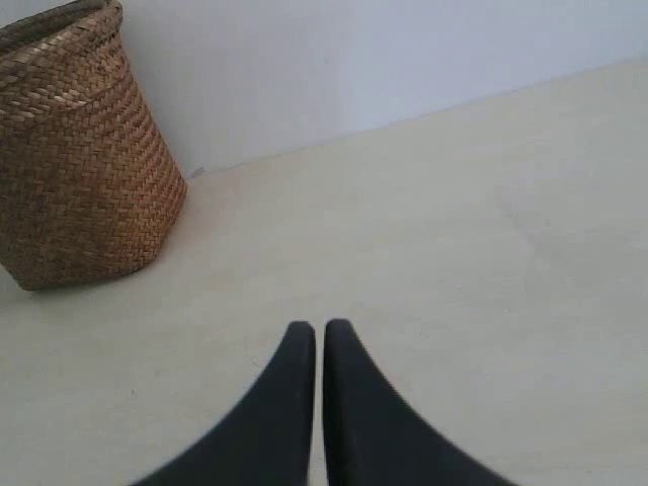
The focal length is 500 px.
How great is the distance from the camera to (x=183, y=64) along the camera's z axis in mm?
595

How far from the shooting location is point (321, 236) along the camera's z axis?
0.484m

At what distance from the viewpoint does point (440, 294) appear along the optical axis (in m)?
0.377

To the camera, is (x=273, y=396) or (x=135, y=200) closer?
(x=273, y=396)

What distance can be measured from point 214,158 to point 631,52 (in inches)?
20.98

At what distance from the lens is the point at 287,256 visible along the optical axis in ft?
1.553

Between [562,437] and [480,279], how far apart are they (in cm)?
13.1

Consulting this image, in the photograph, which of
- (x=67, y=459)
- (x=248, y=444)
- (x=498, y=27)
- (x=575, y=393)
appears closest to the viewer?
(x=248, y=444)

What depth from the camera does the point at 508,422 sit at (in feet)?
0.925

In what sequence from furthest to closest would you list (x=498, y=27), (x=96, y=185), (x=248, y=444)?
(x=498, y=27) → (x=96, y=185) → (x=248, y=444)

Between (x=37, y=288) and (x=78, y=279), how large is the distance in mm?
49

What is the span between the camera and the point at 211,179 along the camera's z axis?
0.666 m

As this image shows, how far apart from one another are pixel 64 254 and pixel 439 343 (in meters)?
0.376

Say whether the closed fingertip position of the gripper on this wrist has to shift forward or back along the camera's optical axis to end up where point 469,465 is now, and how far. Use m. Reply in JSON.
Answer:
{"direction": "back", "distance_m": 0.056}

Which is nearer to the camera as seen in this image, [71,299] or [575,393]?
[575,393]

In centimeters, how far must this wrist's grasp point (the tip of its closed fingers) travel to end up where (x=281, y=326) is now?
28.3

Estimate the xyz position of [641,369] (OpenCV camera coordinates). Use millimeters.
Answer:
(181, 83, 286)

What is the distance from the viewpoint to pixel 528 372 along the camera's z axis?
0.304 m

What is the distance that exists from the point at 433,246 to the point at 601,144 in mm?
205

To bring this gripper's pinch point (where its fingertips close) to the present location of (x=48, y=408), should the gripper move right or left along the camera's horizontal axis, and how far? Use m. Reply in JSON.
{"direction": "left", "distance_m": 0.214}

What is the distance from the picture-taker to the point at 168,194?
566mm

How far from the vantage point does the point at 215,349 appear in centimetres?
39.6

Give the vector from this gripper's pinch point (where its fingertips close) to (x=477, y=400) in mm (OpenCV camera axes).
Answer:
(92, 74, 177)

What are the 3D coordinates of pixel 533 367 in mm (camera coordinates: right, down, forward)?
(128, 88, 306)

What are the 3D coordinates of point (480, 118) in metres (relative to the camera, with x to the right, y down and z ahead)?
(0.187, -0.122, 0.593)

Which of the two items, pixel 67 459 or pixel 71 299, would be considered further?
pixel 71 299

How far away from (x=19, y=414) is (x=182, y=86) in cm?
38.8
